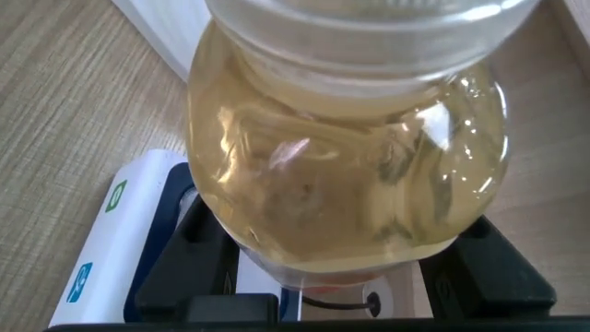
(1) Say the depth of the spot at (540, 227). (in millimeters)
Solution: roughly 305mm
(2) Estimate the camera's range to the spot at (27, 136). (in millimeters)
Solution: roughly 144mm
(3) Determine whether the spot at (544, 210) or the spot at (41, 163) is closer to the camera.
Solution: the spot at (41, 163)
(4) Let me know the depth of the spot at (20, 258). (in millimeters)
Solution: roughly 131mm
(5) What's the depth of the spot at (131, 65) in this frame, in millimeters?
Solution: roughly 192mm
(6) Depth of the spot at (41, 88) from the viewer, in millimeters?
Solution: roughly 154mm
